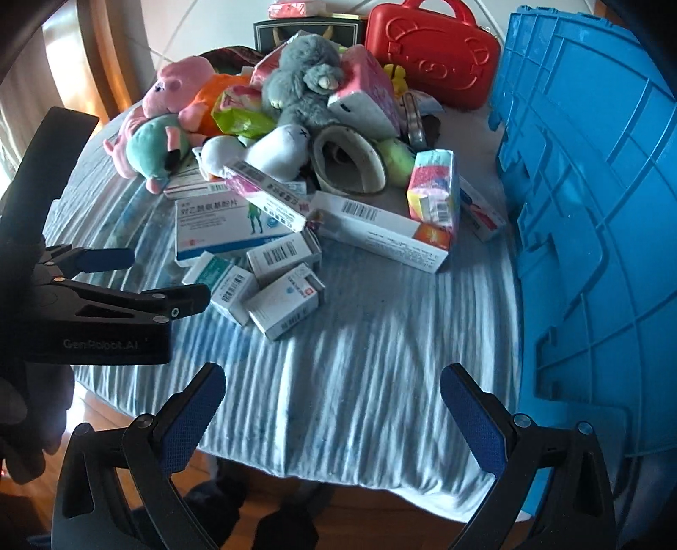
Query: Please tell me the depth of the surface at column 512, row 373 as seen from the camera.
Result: 20.1 cm
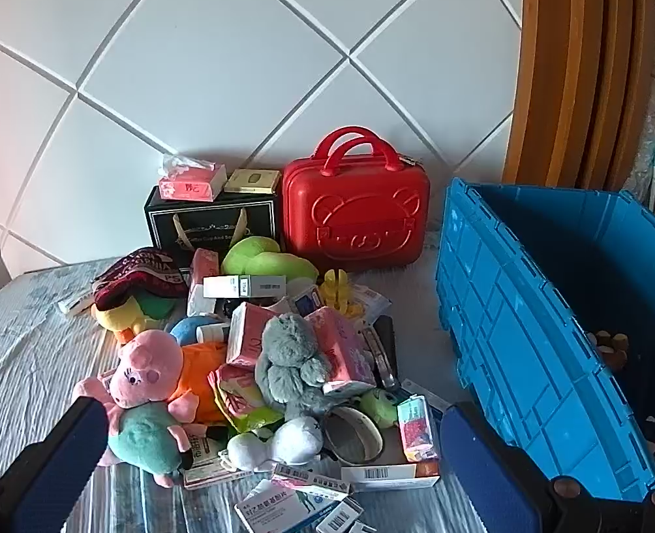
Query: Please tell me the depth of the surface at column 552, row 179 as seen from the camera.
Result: 96.4 cm
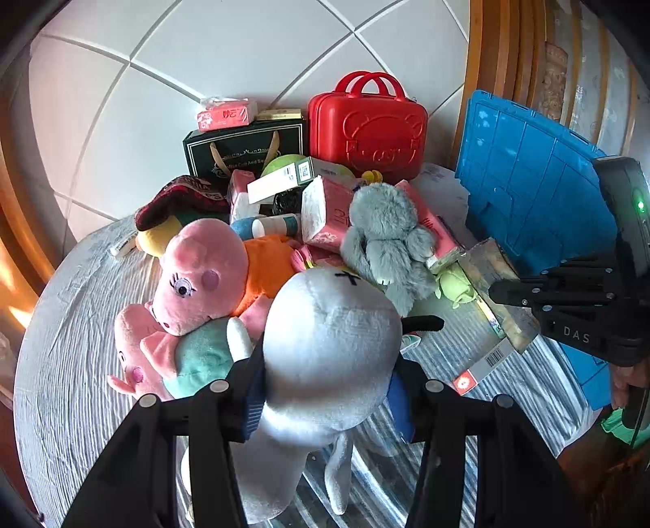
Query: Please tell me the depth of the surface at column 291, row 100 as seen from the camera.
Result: 55.6 cm
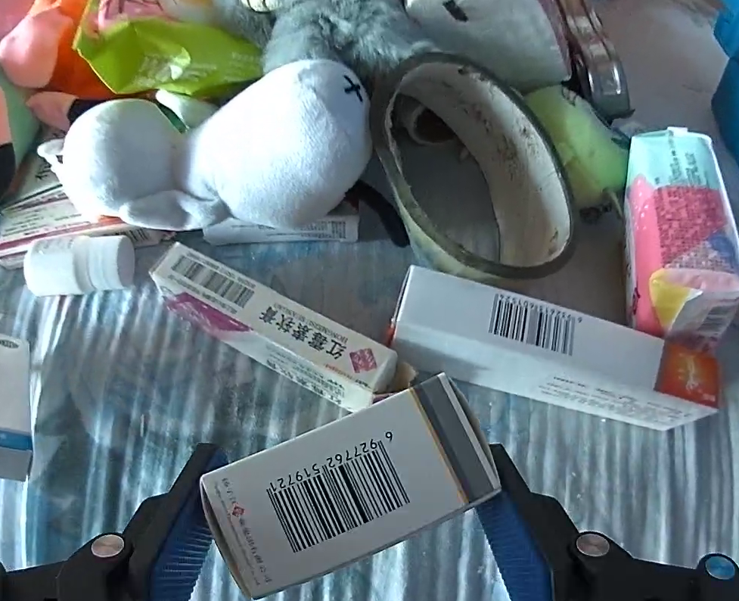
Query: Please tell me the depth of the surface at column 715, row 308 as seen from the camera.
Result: 13.7 cm
